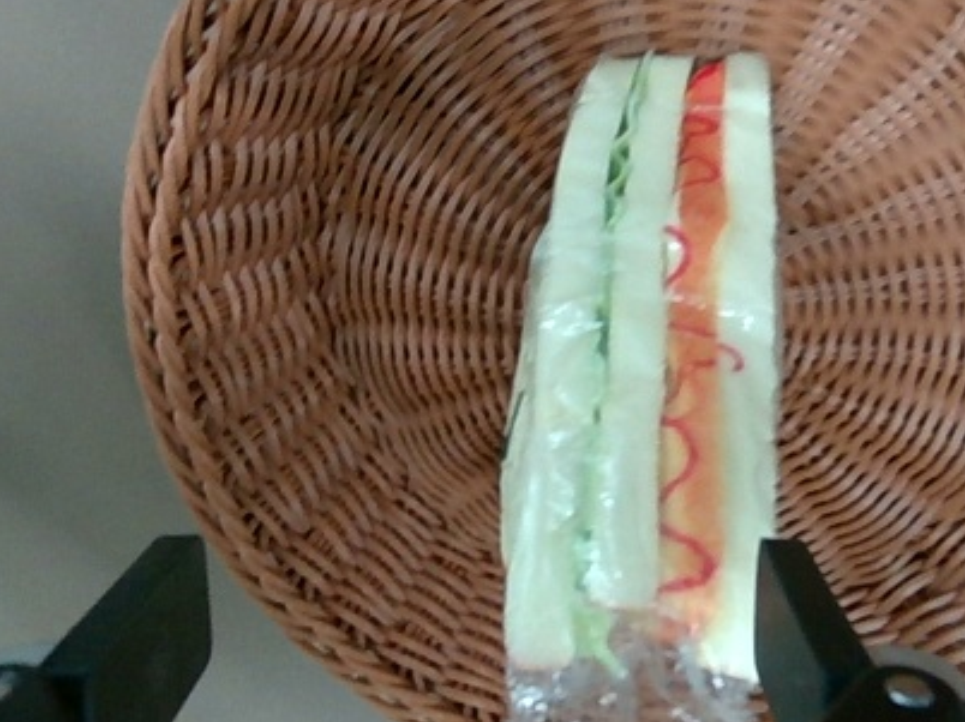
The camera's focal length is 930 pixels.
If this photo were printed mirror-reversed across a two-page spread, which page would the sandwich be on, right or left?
left
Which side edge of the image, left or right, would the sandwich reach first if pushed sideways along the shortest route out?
right
